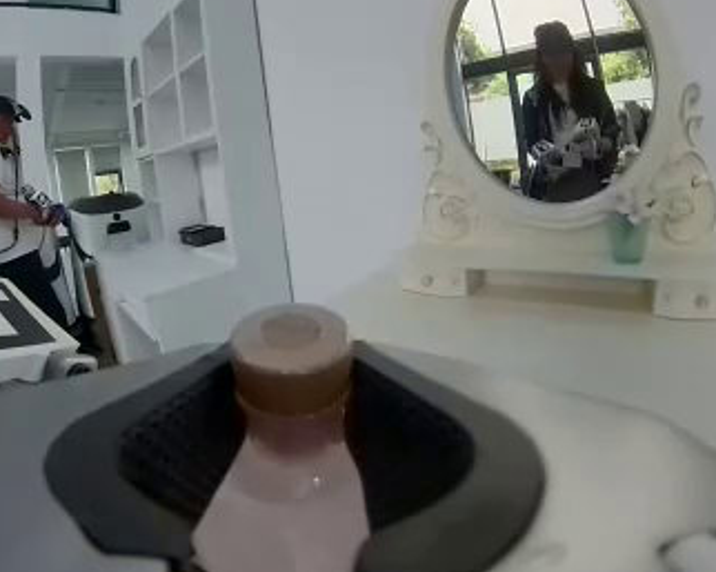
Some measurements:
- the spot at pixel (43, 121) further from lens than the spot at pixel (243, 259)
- Yes.
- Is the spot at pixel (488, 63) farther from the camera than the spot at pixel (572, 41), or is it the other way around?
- The spot at pixel (488, 63).
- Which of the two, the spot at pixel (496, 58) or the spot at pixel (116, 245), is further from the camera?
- The spot at pixel (116, 245).
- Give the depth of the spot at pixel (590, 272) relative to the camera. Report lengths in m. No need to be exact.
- Approx. 0.61 meters.
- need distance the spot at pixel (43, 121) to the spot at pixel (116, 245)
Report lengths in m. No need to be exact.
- Approx. 1.45 meters.
